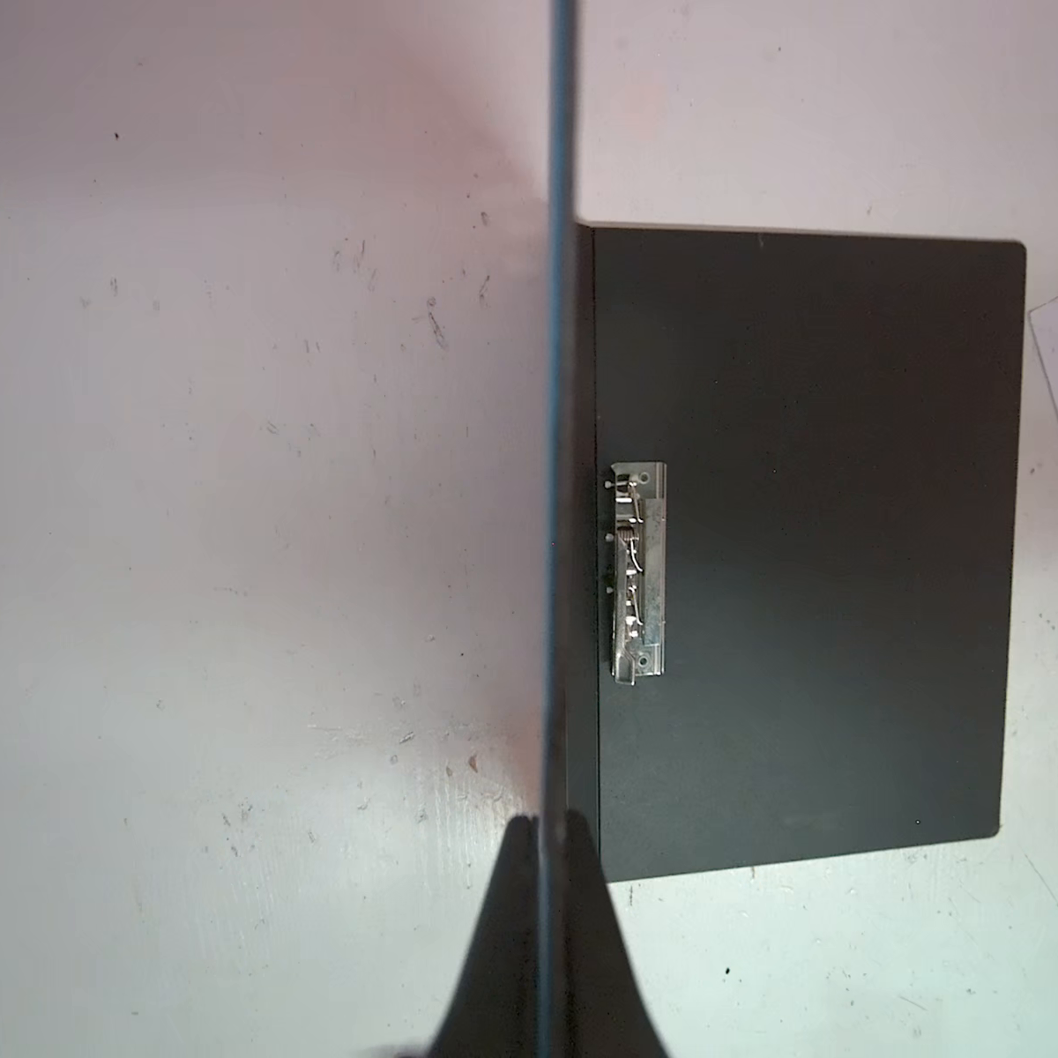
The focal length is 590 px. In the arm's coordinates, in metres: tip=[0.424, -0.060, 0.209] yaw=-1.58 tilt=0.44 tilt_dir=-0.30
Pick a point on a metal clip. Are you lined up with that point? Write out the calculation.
Metal clip: pixel (639, 571)
Where the gripper would land: (470, 613)
Offset right in the image: about 0.086 m
Offset up in the image: about 0.017 m
Image right, in the arm's axes = (cos(yaw), sin(yaw)) = (cos(-1.58), sin(-1.58)) = (-0.009, -1.000)
Image up, in the arm's axes = (-sin(yaw), cos(yaw)) = (1.000, -0.009)
Move = offset right * image right + offset up * image up = 0.086 * (-0.009, -1.000) + 0.017 * (1.000, -0.009) = (0.016, -0.086) m
Goal = tip + move = (0.424, -0.060) + (0.016, -0.086) = (0.440, -0.146) m
Length of the move = sqrt(0.016^2 + (-0.086)^2) = 0.087 m
Lined up (within 0.02 m)? 0.087 >= 0.02, so no
